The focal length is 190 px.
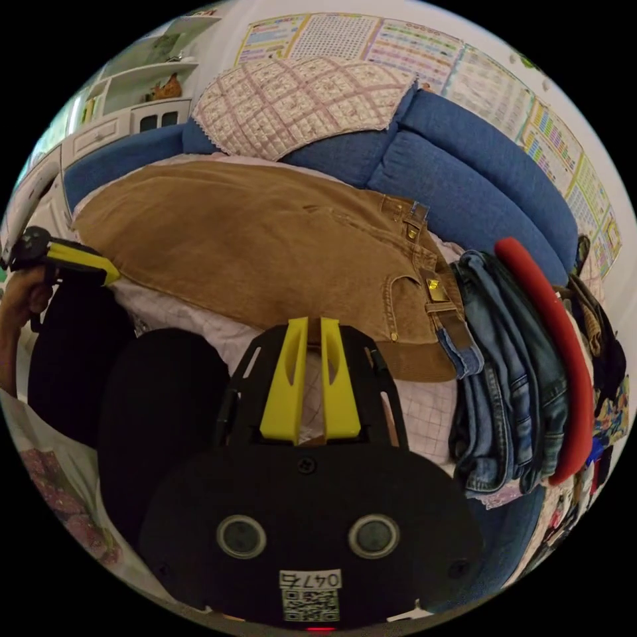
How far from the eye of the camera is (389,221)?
30.18 inches

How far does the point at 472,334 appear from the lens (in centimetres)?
41.3

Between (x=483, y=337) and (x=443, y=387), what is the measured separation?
0.569ft

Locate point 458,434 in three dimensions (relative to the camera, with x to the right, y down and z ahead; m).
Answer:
(0.329, 0.265, 0.326)

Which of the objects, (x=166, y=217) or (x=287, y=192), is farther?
(x=287, y=192)

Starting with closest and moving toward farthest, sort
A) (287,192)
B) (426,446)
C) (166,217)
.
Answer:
(426,446)
(166,217)
(287,192)

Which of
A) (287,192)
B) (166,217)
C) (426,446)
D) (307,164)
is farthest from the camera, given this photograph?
(307,164)

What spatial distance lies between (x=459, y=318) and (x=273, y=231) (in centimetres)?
57.7

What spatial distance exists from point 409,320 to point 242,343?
385 mm

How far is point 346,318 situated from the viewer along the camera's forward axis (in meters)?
0.383

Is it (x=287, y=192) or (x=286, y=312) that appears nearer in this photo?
(x=286, y=312)

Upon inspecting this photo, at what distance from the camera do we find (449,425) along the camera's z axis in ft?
1.130

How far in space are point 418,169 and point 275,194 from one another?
80.2 cm

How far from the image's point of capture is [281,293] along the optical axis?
14.74 inches

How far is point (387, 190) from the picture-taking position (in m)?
0.874

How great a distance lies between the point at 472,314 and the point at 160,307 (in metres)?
0.789

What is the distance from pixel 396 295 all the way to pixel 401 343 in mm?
140

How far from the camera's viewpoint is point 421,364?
374mm

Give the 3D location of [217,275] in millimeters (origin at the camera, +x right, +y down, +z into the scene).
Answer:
(-223, -104, 358)

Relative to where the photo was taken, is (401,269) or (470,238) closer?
(401,269)

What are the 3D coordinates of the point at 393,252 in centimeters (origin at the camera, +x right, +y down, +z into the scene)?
(24.4, -23.8, 56.9)

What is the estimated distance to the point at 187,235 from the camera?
1.349ft

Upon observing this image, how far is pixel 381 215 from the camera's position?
0.775 meters
